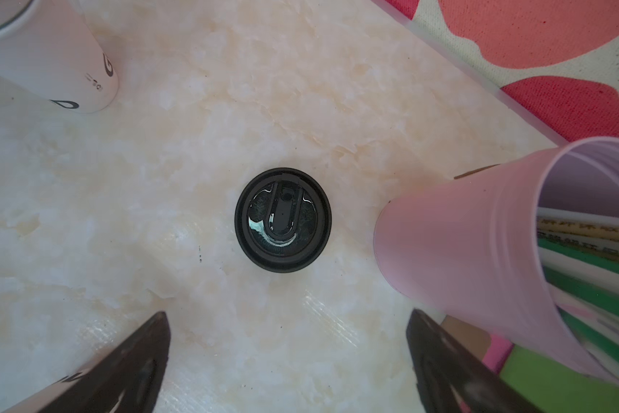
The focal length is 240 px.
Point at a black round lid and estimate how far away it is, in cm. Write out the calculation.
Pixel: (282, 209)
Endpoints: (260, 266), (306, 174)
Size in the image = sqrt((306 - 260)^2 + (266 - 174)^2) = 103 px
Physical size ≈ 9.0 cm
Distance from the camera = focal length * physical size / size in the image = 240 * 9.0 / 103 = 21.0 cm
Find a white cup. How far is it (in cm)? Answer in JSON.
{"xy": [43, 51], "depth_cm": 16.7}
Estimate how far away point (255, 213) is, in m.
0.22
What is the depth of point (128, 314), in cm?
22.3
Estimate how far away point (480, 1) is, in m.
0.28
